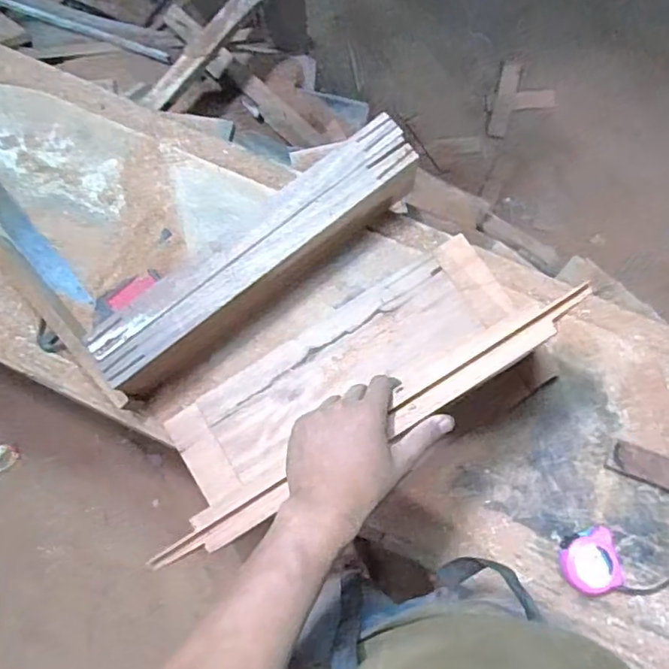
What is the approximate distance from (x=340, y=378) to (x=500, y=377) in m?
0.211

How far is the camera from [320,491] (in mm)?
453

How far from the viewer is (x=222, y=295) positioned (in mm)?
707

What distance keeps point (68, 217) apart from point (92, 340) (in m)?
0.245

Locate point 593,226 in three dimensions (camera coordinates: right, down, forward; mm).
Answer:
(816, -340, 1860)

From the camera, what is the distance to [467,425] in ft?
2.509

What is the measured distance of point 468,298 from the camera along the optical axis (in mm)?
759

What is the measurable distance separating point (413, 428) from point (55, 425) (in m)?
1.112

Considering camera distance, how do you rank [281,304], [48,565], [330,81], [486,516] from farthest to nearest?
[330,81]
[48,565]
[281,304]
[486,516]

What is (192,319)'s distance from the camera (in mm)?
702

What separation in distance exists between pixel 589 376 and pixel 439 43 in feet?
4.621

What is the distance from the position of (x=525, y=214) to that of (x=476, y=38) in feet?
1.834

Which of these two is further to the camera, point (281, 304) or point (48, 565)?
point (48, 565)

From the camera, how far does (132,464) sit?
136.3cm

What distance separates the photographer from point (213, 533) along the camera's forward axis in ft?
1.686

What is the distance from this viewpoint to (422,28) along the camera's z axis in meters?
1.816

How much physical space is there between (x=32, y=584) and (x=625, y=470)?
1.377m

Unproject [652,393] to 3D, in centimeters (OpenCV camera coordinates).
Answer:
(40.6, 7.5, 75.4)

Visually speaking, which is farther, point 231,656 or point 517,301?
point 517,301

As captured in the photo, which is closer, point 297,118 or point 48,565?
point 297,118

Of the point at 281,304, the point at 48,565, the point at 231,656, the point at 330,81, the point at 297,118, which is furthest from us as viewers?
the point at 330,81

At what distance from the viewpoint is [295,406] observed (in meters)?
0.738

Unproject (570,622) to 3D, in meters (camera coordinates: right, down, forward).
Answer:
(0.280, 0.343, 0.703)
